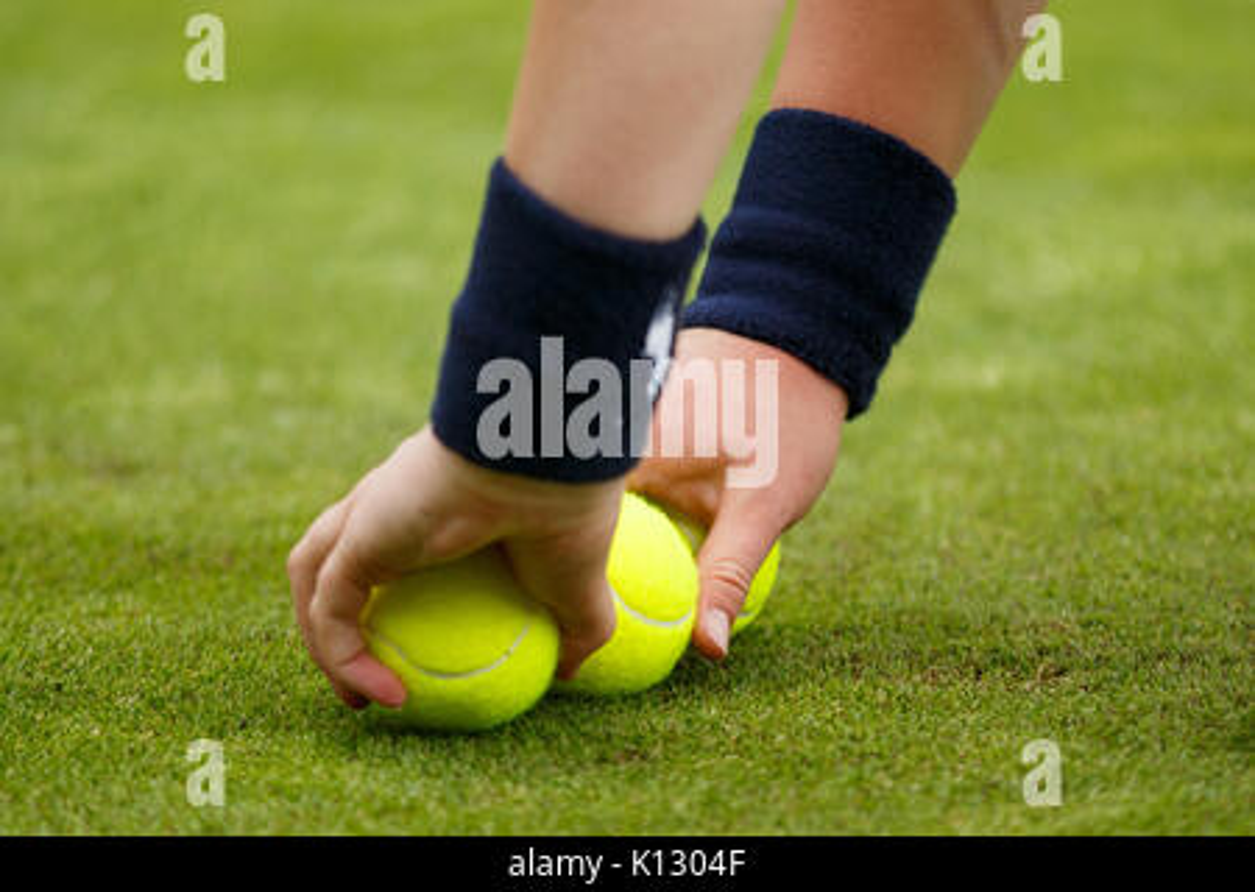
straight-line distance the tennis ball located at (642, 606) to the navy blue wristband located at (559, 341): 174 mm
straight-line distance the spot at pixel (341, 737) to the spot at pixel (1036, 756): 238 mm
straight-line distance the spot at pixel (793, 135) to the spot at pixel (826, 57): 33 mm
the tennis ball located at (642, 606) distance from lens: 779 mm
the spot at pixel (1036, 756) z-depth: 716 mm
